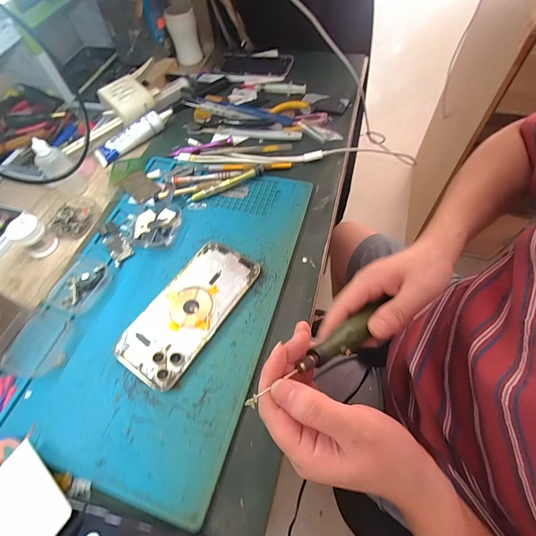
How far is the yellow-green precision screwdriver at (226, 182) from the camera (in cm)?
41.3
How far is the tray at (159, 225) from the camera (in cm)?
38.3
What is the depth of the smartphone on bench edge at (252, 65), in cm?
58.9
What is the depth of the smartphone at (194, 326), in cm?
32.6
